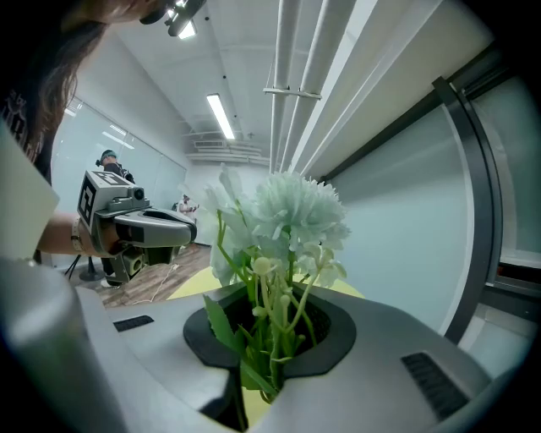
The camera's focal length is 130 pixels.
please estimate depth for pixel (x=215, y=122)
(in cm) Return JSON.
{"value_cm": 264.1}
As seen in the photo, which lies farther from the camera: pixel (x=187, y=292) or pixel (x=385, y=164)? Return JSON.
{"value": "pixel (x=385, y=164)"}
If you stretched a string from pixel (x=257, y=101) straight to pixel (x=347, y=250), how long would it be in cm? Return JSON.
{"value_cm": 293.4}
Pixel (x=347, y=250): more than 200 cm from the lens or not? Return JSON.
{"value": false}
By how much does the camera's distance to pixel (x=250, y=145) exceed its distance to pixel (x=325, y=111) in cm? Return JSON.
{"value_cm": 250.3}
